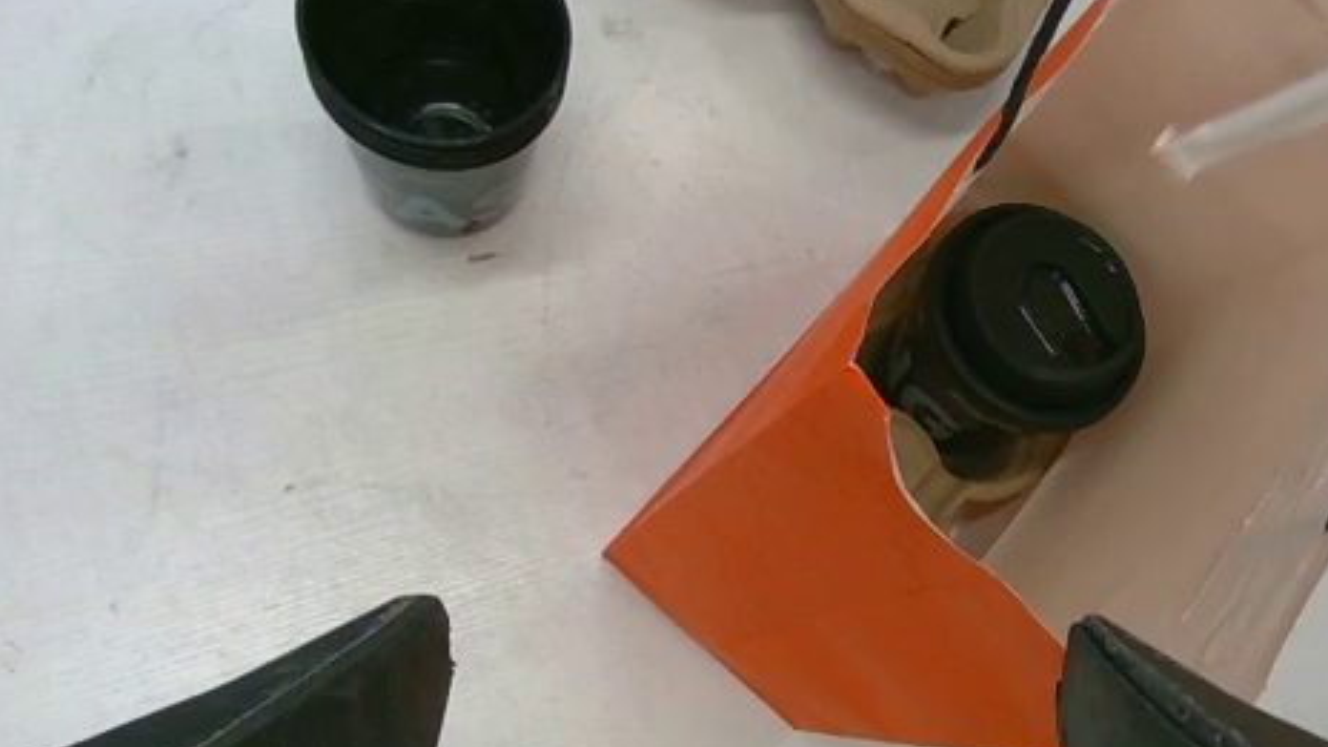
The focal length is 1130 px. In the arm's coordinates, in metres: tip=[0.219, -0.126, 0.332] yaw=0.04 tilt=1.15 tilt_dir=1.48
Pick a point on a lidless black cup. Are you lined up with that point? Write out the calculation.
Lidless black cup: pixel (433, 24)
Where the gripper would land if lowered straight down: (561, 729)
Offset right in the picture ≈ -0.068 m
Offset up in the picture ≈ 0.259 m
Picture right, in the arm's axes = (cos(yaw), sin(yaw)) = (cos(0.04), sin(0.04)) = (0.999, 0.040)
Picture up, in the arm's axes = (-sin(yaw), cos(yaw)) = (-0.040, 0.999)
Move = offset right × picture right + offset up × picture up = -0.068 × (0.999, 0.040) + 0.259 × (-0.040, 0.999) = (-0.078, 0.256) m
New position = tip + move = (0.219, -0.126) + (-0.078, 0.256) = (0.141, 0.130) m
Distance to move = √((-0.078)² + 0.256²) = 0.268 m
Lined up (within 0.02 m)? 0.268 ≥ 0.02, so no
